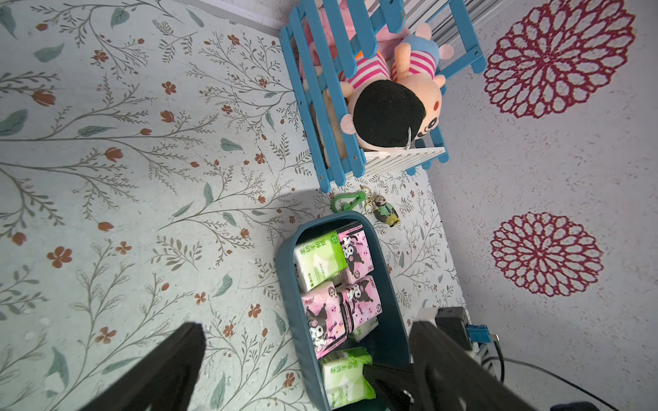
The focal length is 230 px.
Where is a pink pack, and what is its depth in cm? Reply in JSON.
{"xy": [320, 301], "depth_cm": 28.7}
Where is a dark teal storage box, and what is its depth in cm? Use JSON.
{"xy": [385, 343], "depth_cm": 37.9}
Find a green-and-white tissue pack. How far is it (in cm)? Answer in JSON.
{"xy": [318, 254], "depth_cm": 30.3}
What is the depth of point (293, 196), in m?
0.38
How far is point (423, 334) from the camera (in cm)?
8.3
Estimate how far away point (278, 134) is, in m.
0.39
